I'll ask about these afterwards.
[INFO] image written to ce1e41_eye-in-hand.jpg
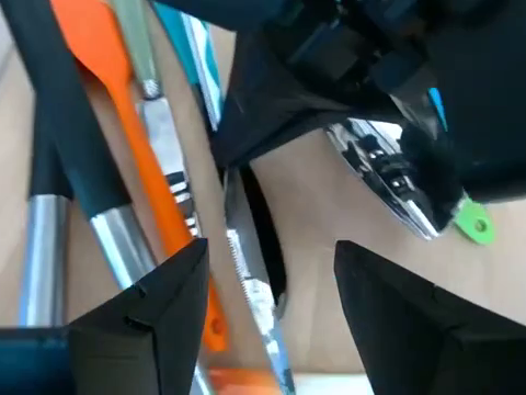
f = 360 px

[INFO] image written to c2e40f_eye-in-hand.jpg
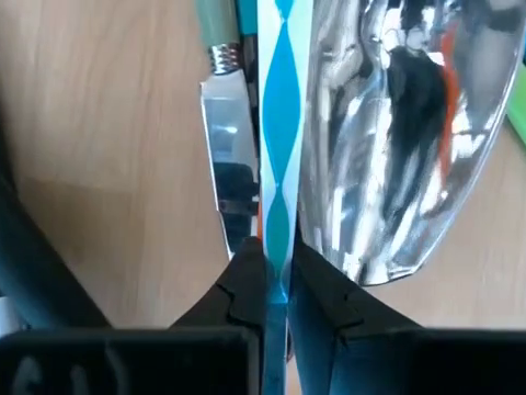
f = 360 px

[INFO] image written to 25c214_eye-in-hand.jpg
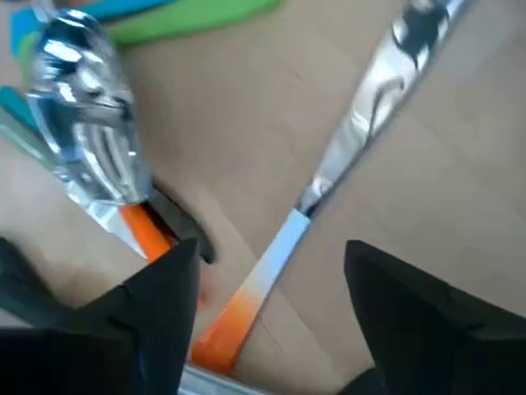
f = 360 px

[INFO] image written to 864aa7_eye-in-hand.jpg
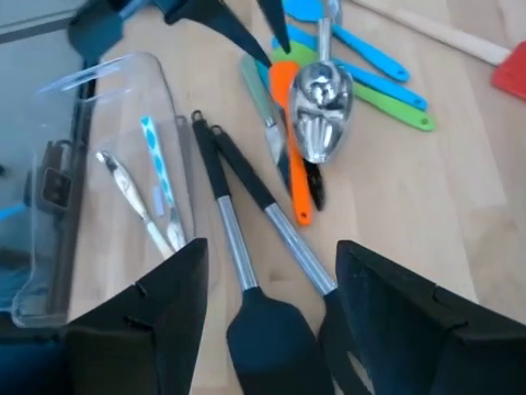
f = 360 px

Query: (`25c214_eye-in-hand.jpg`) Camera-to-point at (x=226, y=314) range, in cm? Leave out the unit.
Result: 17.7
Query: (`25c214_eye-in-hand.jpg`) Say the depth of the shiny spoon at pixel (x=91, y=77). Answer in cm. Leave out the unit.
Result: 17.7
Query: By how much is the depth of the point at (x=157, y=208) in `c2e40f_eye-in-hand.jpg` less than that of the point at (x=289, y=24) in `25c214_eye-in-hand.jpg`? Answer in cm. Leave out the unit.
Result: 3.1
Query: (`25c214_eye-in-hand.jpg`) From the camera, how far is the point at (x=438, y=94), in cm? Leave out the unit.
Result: 14.0
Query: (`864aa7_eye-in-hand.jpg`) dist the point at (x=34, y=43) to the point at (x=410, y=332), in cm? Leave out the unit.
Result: 227.0
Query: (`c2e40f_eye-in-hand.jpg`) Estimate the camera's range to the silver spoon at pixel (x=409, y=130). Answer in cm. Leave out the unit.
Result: 13.7
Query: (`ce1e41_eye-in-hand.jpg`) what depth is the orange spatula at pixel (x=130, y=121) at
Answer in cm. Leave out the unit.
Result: 18.3
